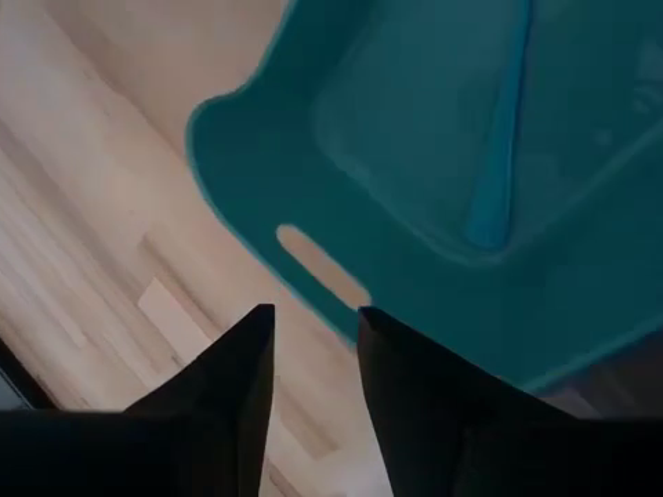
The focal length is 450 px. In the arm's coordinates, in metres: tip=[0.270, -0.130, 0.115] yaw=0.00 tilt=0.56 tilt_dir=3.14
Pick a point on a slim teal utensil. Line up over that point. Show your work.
Slim teal utensil: pixel (488, 229)
Going straight down, the gripper lands at: (446, 218)
Offset right in the image ≈ 0.019 m
Offset up in the image ≈ -0.002 m
Image right, in the arm's axes = (cos(yaw), sin(yaw)) = (cos(0.00), sin(0.00)) = (1.000, 0.000)
Image up, in the arm's axes = (-sin(yaw), cos(yaw)) = (0.000, 1.000)
Move = offset right × image right + offset up × image up = 0.019 × (1.000, 0.000) + (-0.002) × (0.000, 1.000) = (0.019, -0.002) m
Goal = tip + move = (0.270, -0.130) + (0.019, -0.002) = (0.289, -0.132) m
Length of the move = √(0.019² + (-0.002)²) = 0.019 m
Already lined up (within 0.02 m)? 0.019 < 0.02, so yes
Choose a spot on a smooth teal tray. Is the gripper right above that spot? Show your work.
Smooth teal tray: pixel (350, 149)
Going straight down, the gripper lands at: (446, 218)
Offset right in the image ≈ -0.048 m
Offset up in the image ≈ 0.029 m
Image right, in the arm's axes = (cos(yaw), sin(yaw)) = (cos(0.00), sin(0.00)) = (1.000, 0.000)
Image up, in the arm's axes = (-sin(yaw), cos(yaw)) = (0.000, 1.000)
Move = offset right × image right + offset up × image up = -0.048 × (1.000, 0.000) + 0.029 × (0.000, 1.000) = (-0.048, 0.029) m
Goal = tip + move = (0.270, -0.130) + (-0.048, 0.029) = (0.222, -0.101) m
Length of the move = √((-0.048)² + 0.029²) = 0.056 m
Lined up (within 0.02 m)? 0.056 ≥ 0.02, so no
